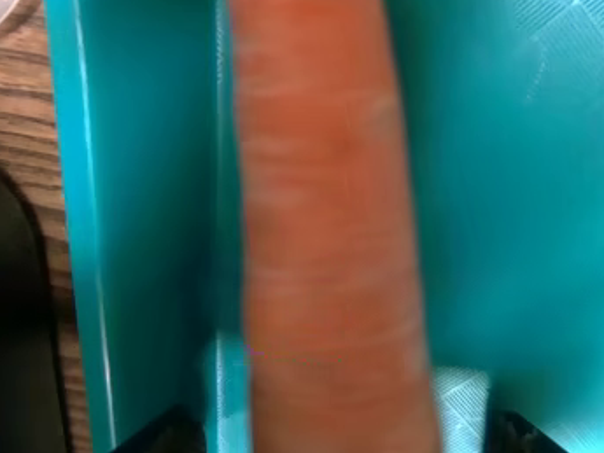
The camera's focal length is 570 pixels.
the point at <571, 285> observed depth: 8 cm
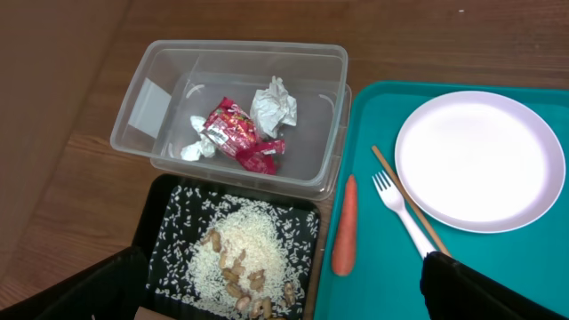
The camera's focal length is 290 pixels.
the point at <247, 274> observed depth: 40 cm
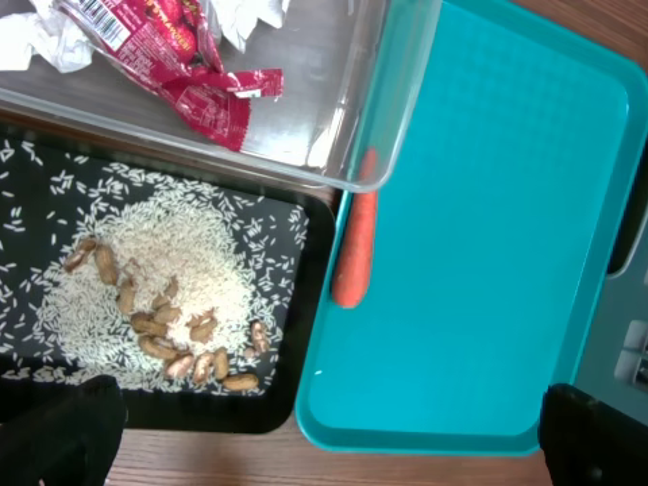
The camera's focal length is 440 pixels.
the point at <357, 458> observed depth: 41 cm
